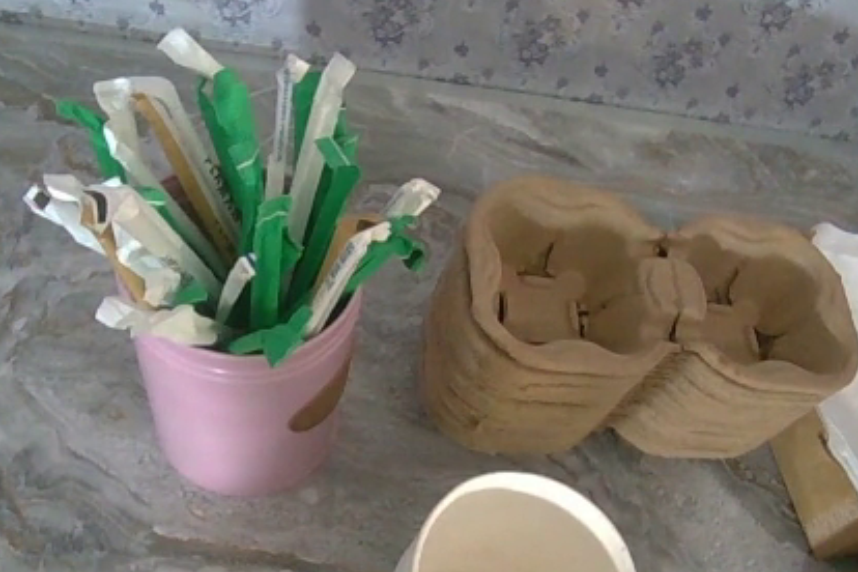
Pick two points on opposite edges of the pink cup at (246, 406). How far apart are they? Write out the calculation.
Physical span ≈ 9.8 cm
Endpoints: (156, 424), (342, 388)
Span in pixels = √((342 - 156)² + (424 - 388)²) = 189 px
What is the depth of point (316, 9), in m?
0.61
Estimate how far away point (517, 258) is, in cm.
42.6
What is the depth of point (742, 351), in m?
0.46
